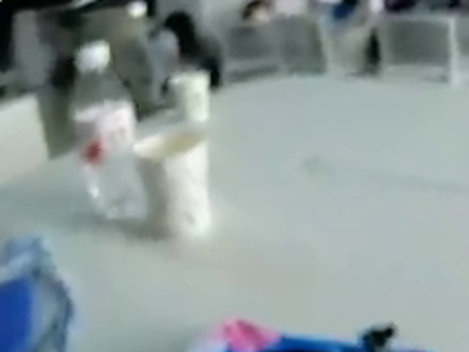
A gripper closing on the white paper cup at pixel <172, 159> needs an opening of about 5 cm.
